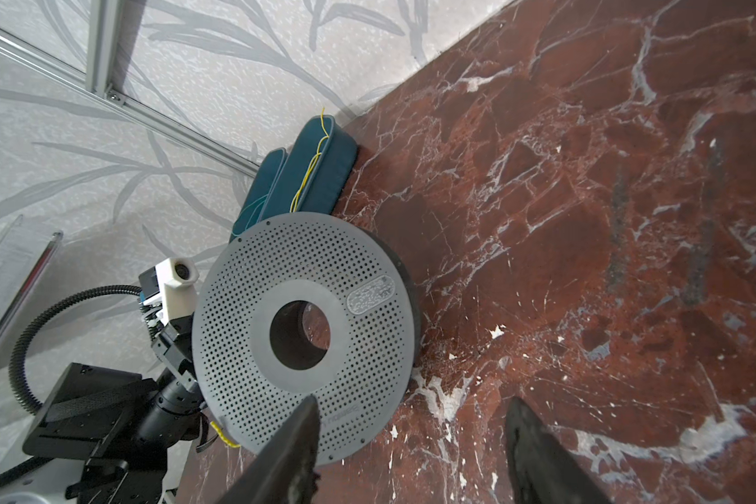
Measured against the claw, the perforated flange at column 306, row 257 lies left.
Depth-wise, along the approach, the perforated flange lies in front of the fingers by 146 millimetres.
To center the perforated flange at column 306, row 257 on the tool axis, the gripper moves 77 millimetres left and 34 millimetres down.
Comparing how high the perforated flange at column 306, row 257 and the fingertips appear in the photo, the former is higher.
